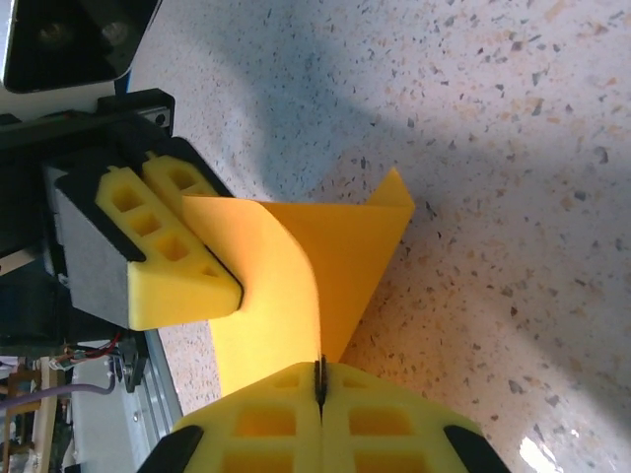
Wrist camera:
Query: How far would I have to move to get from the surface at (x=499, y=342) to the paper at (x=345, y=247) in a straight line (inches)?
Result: roughly 2.1in
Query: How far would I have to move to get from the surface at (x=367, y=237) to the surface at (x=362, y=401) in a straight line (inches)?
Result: roughly 2.4in
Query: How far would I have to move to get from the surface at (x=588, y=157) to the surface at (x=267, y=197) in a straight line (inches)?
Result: roughly 6.3in
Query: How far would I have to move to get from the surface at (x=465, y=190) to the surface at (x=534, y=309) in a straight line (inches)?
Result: roughly 1.6in
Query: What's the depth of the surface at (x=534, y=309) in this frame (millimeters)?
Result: About 104mm.
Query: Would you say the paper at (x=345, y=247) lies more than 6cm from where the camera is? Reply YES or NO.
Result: YES
